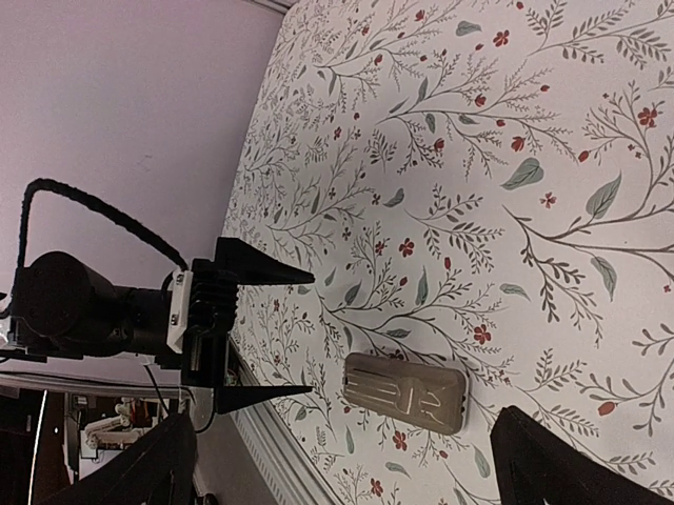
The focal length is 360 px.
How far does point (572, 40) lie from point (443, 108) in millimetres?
129

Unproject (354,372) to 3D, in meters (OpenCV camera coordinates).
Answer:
(0.013, 0.107, 0.305)

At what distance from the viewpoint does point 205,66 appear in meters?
0.71

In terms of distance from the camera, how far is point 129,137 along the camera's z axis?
66.1 centimetres

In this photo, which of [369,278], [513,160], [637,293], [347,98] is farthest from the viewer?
[347,98]

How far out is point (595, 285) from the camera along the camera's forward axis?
0.565 ft

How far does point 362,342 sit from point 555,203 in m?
0.22

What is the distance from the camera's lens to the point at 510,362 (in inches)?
8.33

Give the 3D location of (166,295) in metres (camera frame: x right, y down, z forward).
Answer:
(-0.137, 0.035, 0.263)

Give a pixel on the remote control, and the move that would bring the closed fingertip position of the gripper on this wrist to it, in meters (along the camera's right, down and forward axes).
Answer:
[405, 391], offset (0.049, 0.053, 0.161)

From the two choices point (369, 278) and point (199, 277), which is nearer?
point (199, 277)

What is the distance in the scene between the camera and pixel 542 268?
0.20 m

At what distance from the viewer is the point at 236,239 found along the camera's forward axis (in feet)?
0.93

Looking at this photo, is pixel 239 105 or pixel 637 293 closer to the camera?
pixel 637 293

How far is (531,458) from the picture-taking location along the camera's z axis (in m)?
0.07

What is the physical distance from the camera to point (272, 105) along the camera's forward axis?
25.42 inches

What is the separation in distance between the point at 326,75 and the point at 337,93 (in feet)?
0.19

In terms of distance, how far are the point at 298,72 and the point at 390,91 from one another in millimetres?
282
